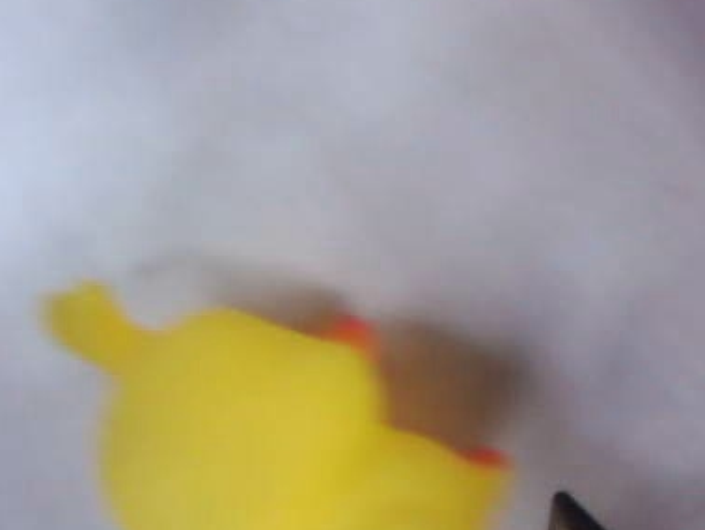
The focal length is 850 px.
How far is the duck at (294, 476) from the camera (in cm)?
10.6
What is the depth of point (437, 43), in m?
0.131
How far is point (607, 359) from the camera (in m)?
0.121
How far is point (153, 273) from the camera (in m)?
0.140
